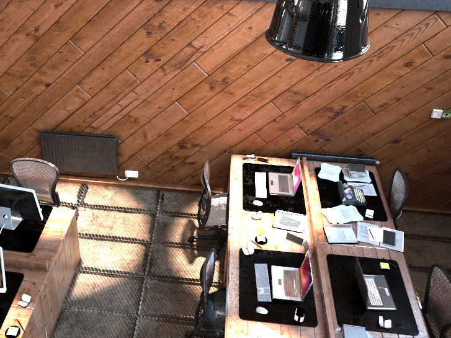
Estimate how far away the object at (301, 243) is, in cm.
554.7
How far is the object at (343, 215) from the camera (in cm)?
593.3
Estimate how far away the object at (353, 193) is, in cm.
613.6
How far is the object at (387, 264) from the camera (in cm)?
534.5
